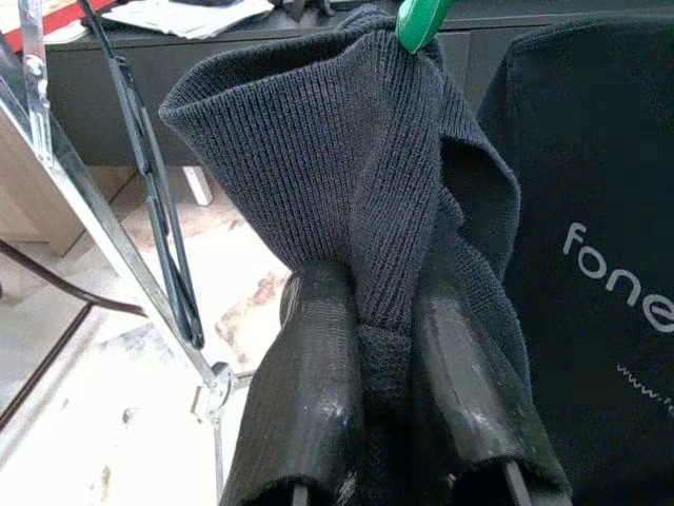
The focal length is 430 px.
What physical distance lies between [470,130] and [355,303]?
49 millimetres

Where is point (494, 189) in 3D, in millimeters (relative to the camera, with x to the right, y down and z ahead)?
(40, -16, 112)

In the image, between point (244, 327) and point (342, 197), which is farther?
point (244, 327)

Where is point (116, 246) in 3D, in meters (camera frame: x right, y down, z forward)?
(-0.218, -0.004, 0.407)

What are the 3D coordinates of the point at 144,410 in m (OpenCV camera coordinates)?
(-0.409, 0.331, 0.870)

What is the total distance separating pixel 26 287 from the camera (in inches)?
45.78

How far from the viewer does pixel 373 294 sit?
0.072 meters

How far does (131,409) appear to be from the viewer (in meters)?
0.875

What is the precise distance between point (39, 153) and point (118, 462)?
0.699m

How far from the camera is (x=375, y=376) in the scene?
0.065 m

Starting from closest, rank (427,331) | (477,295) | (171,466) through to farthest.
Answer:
(427,331), (477,295), (171,466)

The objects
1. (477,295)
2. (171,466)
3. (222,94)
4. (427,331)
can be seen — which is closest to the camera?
(427,331)

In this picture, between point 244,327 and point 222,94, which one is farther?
point 244,327

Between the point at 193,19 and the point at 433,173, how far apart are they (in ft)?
3.239

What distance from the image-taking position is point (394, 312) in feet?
0.224

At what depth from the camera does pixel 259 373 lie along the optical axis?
0.201 ft

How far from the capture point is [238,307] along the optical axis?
3.412ft

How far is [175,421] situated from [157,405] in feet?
0.195

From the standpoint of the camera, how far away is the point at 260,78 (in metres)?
0.095

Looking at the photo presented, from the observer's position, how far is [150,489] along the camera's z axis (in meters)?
0.763

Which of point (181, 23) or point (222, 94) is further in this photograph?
point (181, 23)

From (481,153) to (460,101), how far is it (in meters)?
0.015

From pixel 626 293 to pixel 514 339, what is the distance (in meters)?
0.235
